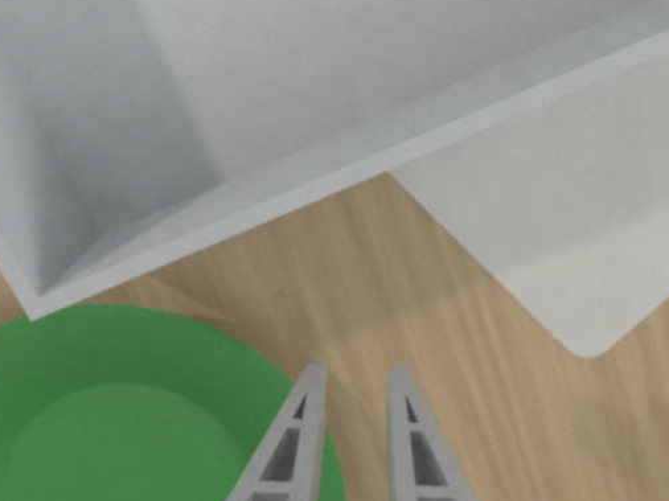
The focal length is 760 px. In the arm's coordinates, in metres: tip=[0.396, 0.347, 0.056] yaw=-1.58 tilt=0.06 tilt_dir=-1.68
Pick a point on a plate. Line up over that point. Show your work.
Plate: at (103, 447)
Going straight down, the gripper lands at: (346, 292)
Gap right in the image ≈ -0.080 m
Gap up in the image ≈ -0.056 m
Image right, in the arm's axes = (cos(yaw), sin(yaw)) = (cos(-1.58), sin(-1.58)) = (-0.009, -1.000)
Image up, in the arm's axes = (-sin(yaw), cos(yaw)) = (1.000, -0.009)
Move = gap right · image right + gap up · image up = -0.080 · (-0.009, -1.000) + (-0.056) · (1.000, -0.009) = (-0.055, 0.081) m
Goal = tip + move = (0.396, 0.347) + (-0.055, 0.081) = (0.341, 0.428) m
Distance to move = √((-0.055)² + 0.081²) = 0.098 m
Lined up already (within 0.02 m)? 0.098 ≥ 0.02, so no
